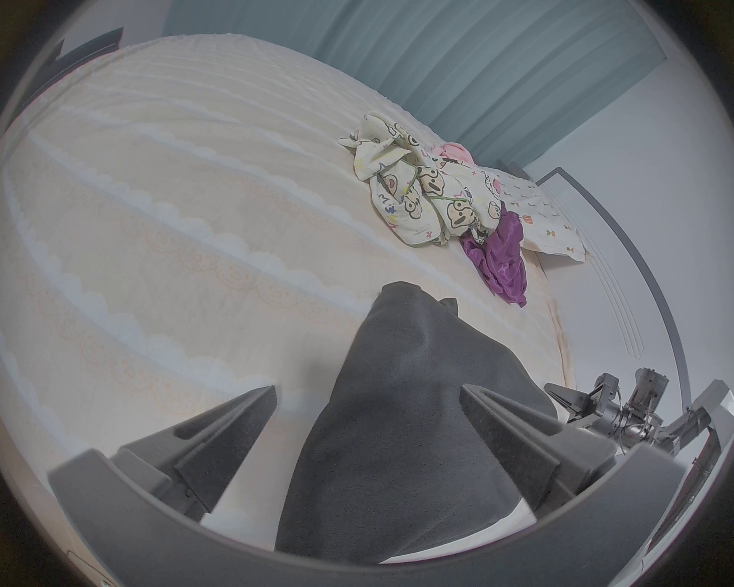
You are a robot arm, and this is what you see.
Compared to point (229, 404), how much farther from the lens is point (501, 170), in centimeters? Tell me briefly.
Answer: Just about 107.5 centimeters.
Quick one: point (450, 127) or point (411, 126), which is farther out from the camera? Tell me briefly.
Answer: Point (450, 127).
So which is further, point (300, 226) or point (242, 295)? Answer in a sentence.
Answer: Point (300, 226) is more distant.
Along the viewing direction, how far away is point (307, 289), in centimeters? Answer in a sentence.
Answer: I'd estimate 13.6 centimeters.
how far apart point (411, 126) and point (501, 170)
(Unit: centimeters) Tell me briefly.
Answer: ~104.0 centimeters
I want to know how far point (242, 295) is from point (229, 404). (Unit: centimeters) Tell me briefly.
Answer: approx 6.7 centimeters
